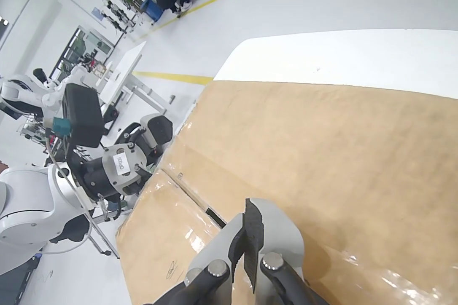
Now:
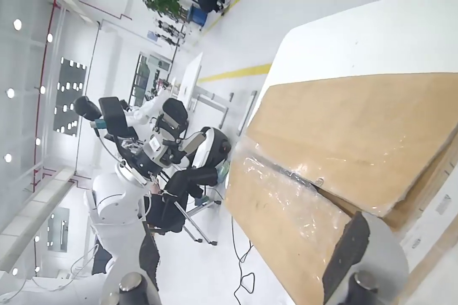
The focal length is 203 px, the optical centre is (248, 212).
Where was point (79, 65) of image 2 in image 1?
[0, 20]
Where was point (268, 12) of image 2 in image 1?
[226, 29]
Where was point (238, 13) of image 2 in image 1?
[194, 19]
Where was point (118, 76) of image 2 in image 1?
[45, 44]
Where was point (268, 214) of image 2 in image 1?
hidden
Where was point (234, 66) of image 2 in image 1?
[182, 70]
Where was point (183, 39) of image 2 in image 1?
[132, 28]
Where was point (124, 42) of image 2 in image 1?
[62, 10]
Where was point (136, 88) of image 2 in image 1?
[65, 62]
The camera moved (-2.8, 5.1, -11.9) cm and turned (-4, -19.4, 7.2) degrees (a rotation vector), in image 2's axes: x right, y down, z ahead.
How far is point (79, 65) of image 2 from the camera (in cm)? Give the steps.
Same point in image 1: (0, 20)
Lens distortion: too large to triangulate
Depth ≈ 532.3 cm
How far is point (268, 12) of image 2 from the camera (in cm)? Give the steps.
Same point in image 1: (226, 29)
Lens distortion: too large to triangulate
Depth ≈ 221.7 cm
